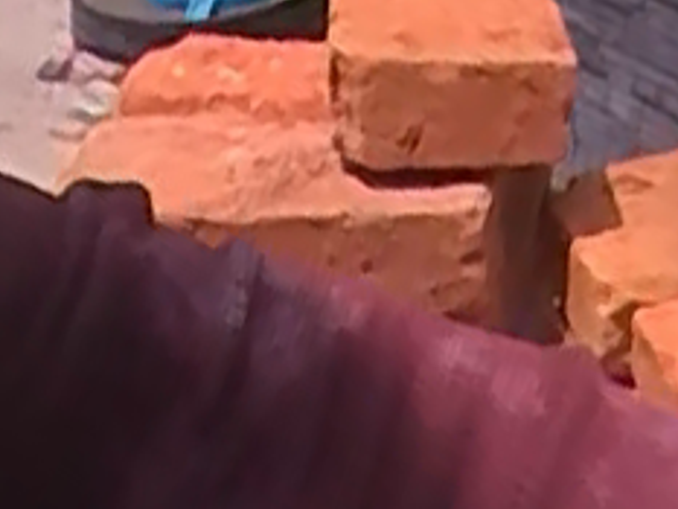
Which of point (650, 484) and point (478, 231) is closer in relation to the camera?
point (650, 484)

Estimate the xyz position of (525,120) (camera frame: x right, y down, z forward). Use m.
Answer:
(0.076, -0.055, 0.681)

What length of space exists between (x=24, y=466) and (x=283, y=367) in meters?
0.049

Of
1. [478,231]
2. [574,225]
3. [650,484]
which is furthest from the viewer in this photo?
[574,225]

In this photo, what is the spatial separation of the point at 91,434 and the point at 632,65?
1.027 m

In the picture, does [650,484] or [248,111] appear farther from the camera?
[248,111]

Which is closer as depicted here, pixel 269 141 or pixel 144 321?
pixel 144 321

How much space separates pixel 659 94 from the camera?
50.20 inches

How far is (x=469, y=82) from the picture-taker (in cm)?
67.5

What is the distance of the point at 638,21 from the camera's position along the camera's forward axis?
130.2cm

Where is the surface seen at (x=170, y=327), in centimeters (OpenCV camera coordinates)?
(-3.1, 1.3, 30.3)

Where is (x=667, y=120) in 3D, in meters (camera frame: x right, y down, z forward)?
(0.259, -0.105, 1.303)

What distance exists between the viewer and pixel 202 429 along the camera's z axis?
0.304 m

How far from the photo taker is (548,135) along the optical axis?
0.670 m

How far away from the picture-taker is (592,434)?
0.292m

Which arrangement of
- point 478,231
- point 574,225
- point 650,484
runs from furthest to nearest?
point 574,225, point 478,231, point 650,484

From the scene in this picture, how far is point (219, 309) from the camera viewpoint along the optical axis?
0.309m

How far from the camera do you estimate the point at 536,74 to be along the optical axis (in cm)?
67.3

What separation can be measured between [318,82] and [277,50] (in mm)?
77

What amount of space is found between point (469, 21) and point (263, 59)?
136mm

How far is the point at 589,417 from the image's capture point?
0.293m

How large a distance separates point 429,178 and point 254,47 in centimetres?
20.2

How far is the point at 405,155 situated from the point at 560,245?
0.083m
